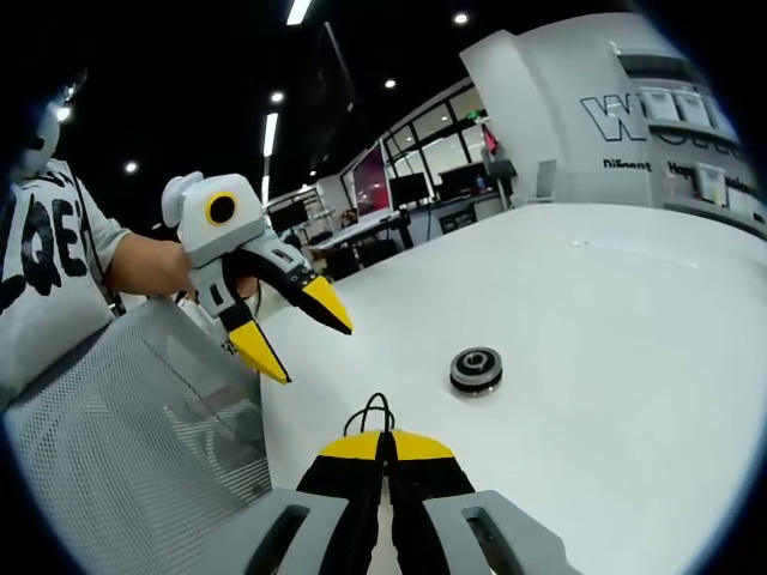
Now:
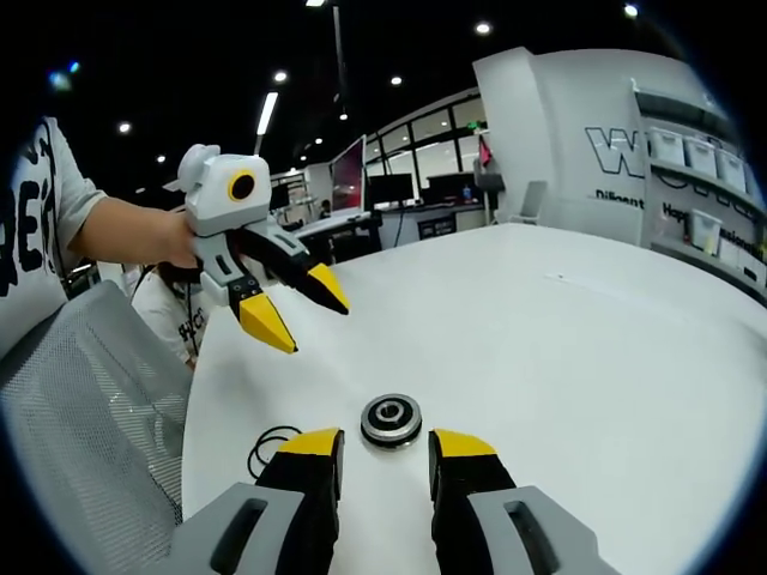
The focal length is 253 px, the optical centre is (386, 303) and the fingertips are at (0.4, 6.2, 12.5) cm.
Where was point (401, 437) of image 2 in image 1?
[485, 381]
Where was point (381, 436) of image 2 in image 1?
[468, 381]
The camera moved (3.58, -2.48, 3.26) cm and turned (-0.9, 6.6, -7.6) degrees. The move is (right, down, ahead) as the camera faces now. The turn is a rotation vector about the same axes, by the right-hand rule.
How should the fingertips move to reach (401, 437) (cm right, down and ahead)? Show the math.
Match in image 1: (485, 381)
Lens distortion: too large to triangulate
Depth by eye ≈ 14.8 cm
Right of the camera ≈ 1.0 cm
Down from the camera ≈ 8.7 cm
Offset = (right, down, depth) − fingertips = (1.0, 8.7, 14.8) − (0.4, 6.2, 12.5) = (0.6, 2.5, 2.3) cm
If I closed now, would that point be between the fingertips? no
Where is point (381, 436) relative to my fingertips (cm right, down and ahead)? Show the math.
Match in image 1: (468, 381)
Lens distortion: too large to triangulate
Depth by eye ≈ 14.8 cm
Right of the camera ≈ -0.3 cm
Down from the camera ≈ 8.6 cm
Offset = (right, down, depth) − fingertips = (-0.3, 8.6, 14.8) − (0.4, 6.2, 12.5) = (-0.7, 2.4, 2.3) cm
If I closed now, would that point be between the fingertips? no
